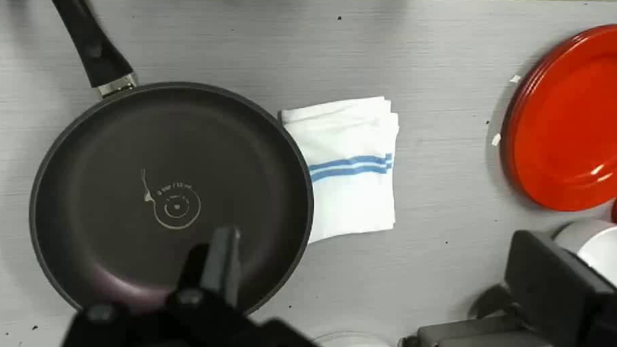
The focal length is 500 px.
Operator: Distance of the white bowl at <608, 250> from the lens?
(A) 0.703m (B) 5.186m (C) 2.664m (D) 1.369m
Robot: A
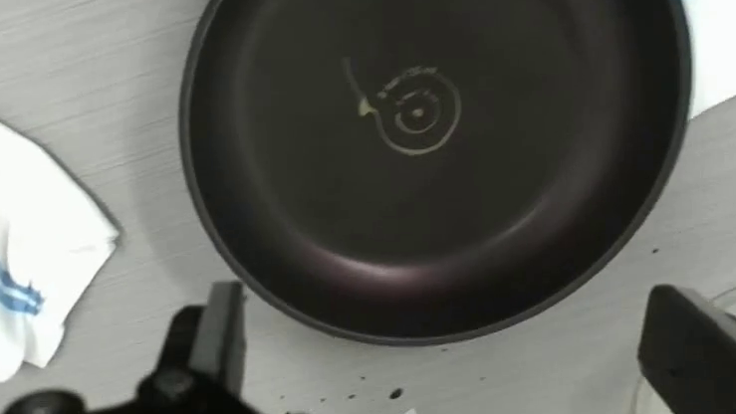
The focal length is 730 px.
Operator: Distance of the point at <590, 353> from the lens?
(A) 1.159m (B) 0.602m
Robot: B
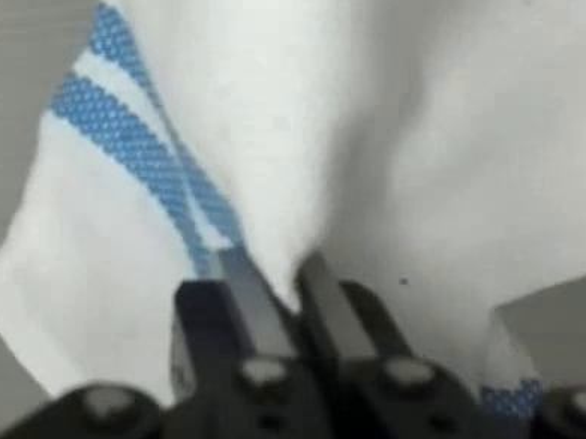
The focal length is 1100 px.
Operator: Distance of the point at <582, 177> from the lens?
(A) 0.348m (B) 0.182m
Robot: B
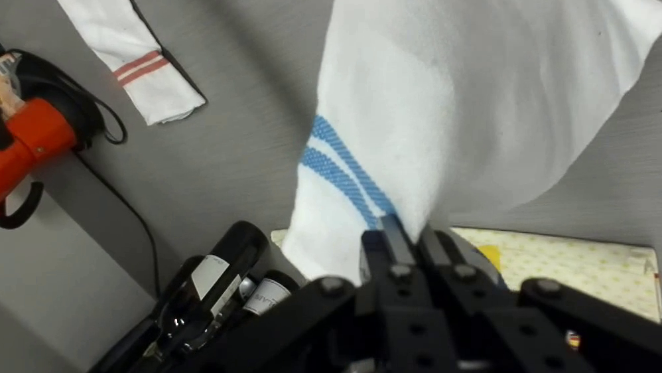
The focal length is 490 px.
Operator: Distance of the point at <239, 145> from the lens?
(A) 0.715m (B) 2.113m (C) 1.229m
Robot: A
